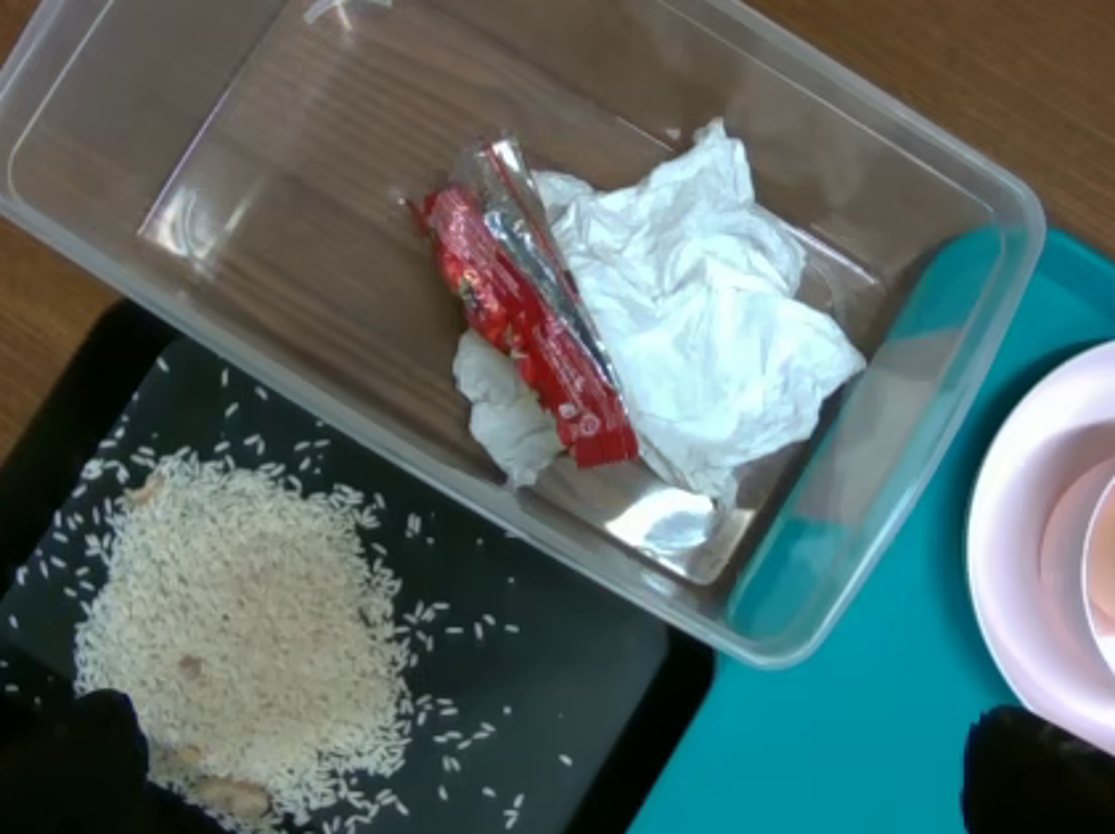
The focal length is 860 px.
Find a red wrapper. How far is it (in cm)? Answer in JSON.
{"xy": [483, 213], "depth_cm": 32.2}
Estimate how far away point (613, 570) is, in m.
0.29
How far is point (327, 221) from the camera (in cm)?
37.1
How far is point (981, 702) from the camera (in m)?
0.37
